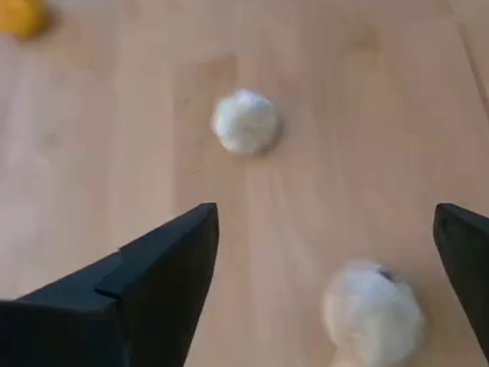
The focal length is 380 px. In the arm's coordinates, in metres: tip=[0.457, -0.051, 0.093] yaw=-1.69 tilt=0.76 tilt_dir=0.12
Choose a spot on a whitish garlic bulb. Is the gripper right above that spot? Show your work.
Whitish garlic bulb: at (373, 315)
Where the gripper would land: (355, 264)
Offset right in the picture: about 0.009 m
Offset up in the picture: about -0.024 m
Picture right, in the arm's axes = (cos(yaw), sin(yaw)) = (cos(-1.69), sin(-1.69)) = (-0.119, -0.993)
Picture up, in the arm's axes = (-sin(yaw), cos(yaw)) = (0.993, -0.119)
Move = offset right * picture right + offset up * picture up = 0.009 * (-0.119, -0.993) + (-0.024) * (0.993, -0.119) = (-0.025, -0.006) m
Target = tip + move = (0.457, -0.051) + (-0.025, -0.006) = (0.432, -0.057) m
Distance to move = sqrt((-0.025)^2 + (-0.006)^2) = 0.026 m
Lined up (within 0.02 m)? 0.026 >= 0.02, so no
